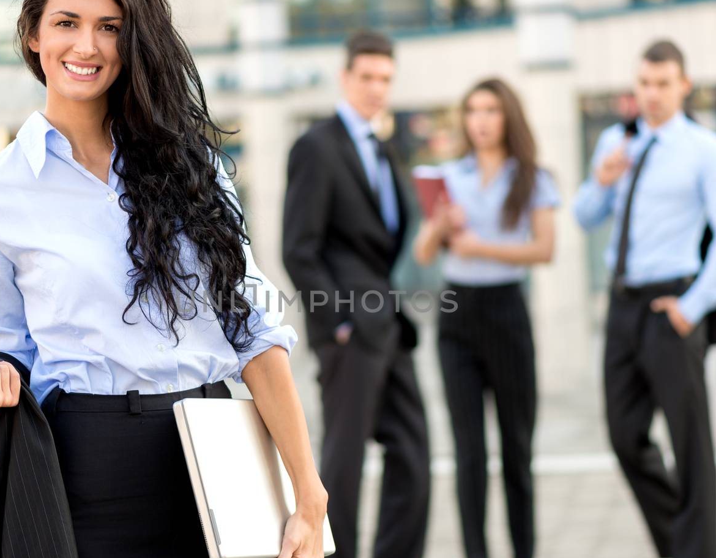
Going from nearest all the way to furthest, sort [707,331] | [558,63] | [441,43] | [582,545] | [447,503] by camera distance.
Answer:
[707,331] < [582,545] < [447,503] < [558,63] < [441,43]

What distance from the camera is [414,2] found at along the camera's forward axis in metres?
47.5

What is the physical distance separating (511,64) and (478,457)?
2568 centimetres

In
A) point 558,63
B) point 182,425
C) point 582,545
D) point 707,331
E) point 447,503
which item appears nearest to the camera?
point 182,425

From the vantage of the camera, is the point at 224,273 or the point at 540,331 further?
the point at 540,331

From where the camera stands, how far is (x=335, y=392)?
11021mm

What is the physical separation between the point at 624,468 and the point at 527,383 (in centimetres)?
54

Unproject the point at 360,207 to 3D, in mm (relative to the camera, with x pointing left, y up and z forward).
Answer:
(-11, 278, 11082)

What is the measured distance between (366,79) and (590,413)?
12.2 metres

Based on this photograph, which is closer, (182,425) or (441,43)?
(182,425)

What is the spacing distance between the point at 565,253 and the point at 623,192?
1402cm

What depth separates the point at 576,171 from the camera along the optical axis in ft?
86.1

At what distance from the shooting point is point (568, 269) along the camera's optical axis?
26.1 m

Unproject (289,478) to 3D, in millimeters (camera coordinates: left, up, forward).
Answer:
(128, -373, 5340)

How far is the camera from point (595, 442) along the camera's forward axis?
20302 mm

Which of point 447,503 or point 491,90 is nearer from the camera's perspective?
point 491,90

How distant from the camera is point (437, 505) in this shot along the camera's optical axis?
16.4m

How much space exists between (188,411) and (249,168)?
1200 inches

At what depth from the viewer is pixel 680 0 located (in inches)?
1284

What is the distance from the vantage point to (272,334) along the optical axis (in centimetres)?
531

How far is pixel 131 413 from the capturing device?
506 centimetres

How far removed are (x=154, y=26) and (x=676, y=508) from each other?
23.0 ft

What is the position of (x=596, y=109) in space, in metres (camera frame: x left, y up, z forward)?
(-3.01, 2.13, 36.07)
